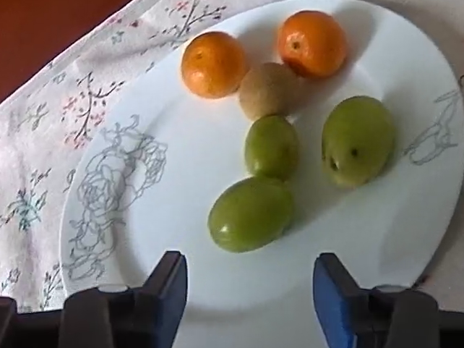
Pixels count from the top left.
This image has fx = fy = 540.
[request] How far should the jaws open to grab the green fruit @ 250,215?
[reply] 3.6 cm
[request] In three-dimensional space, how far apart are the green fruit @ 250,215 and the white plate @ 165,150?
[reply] 9.2 cm
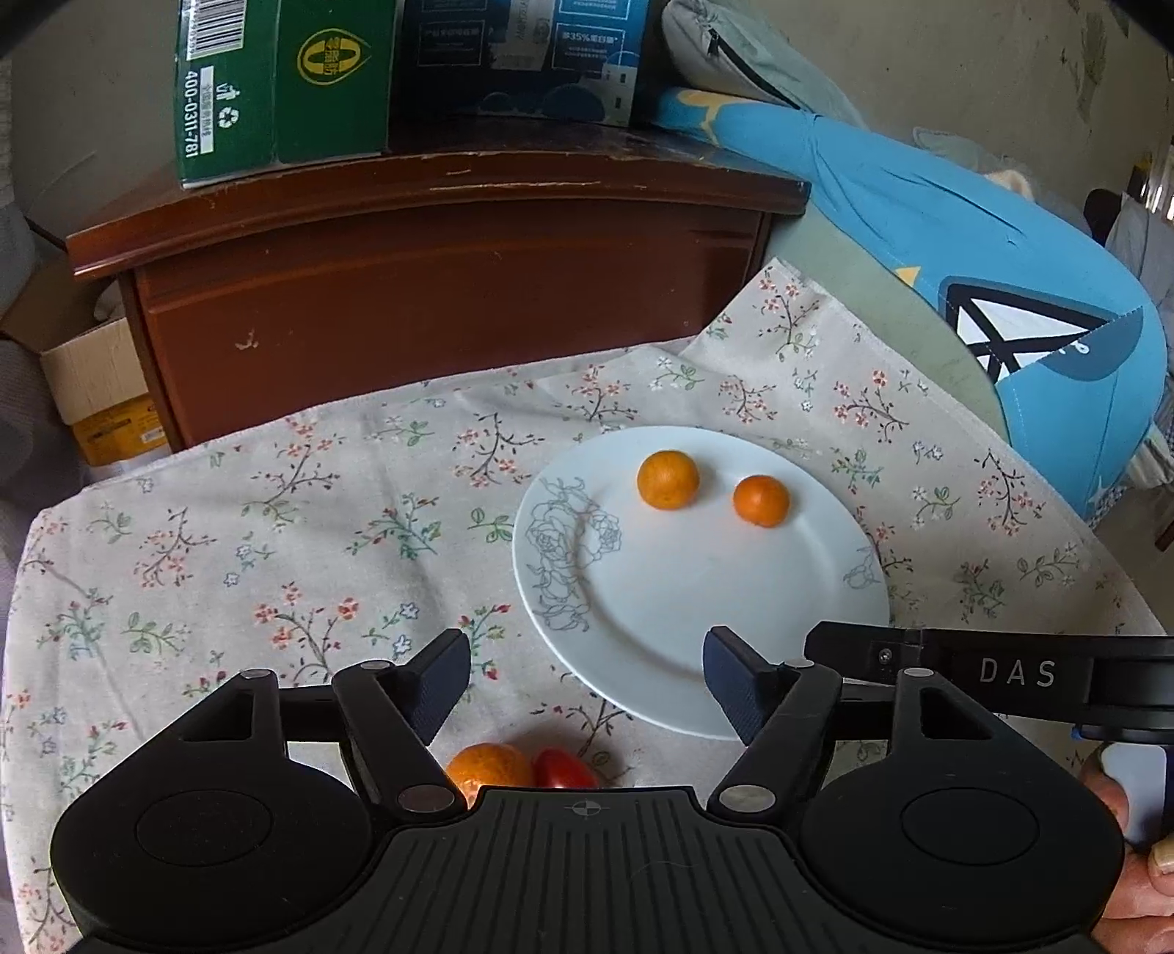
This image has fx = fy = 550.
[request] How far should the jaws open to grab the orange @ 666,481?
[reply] 3.5 cm
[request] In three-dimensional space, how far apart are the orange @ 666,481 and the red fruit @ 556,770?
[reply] 16.8 cm
